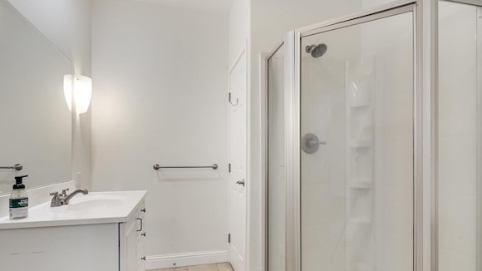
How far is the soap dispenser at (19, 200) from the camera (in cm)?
105.8
